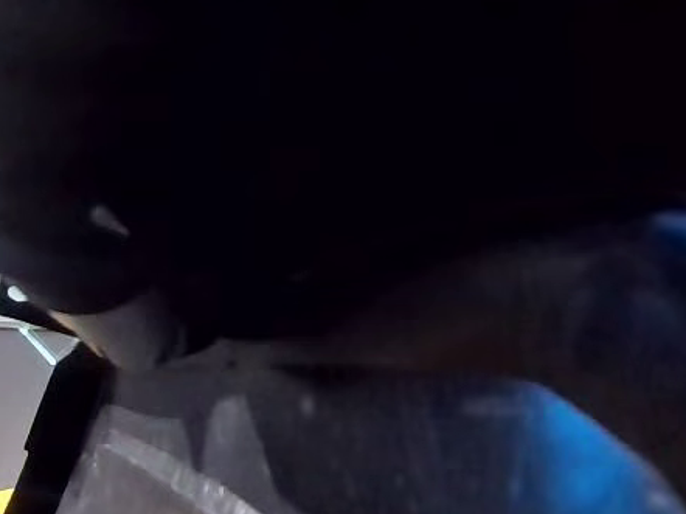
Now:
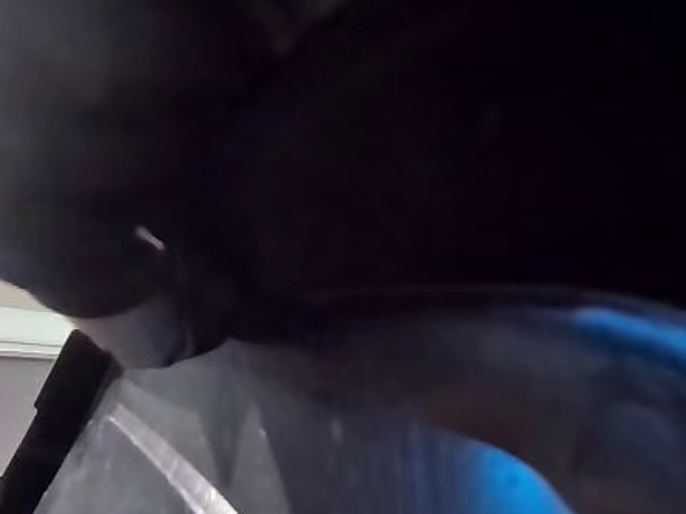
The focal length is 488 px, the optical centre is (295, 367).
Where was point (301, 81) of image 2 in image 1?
out of view
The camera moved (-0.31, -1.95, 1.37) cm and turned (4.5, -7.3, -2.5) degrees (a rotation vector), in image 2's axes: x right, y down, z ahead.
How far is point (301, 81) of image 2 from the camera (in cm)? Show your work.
Match in image 1: out of view, so can't triangulate
Depth by eye: about 7.2 cm
